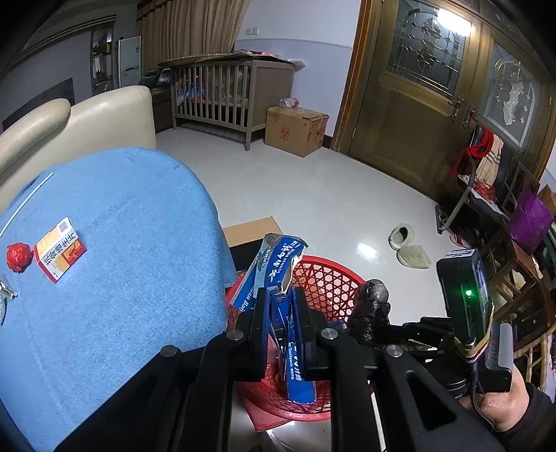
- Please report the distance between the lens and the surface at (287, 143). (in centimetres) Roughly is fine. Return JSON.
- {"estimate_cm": 184}
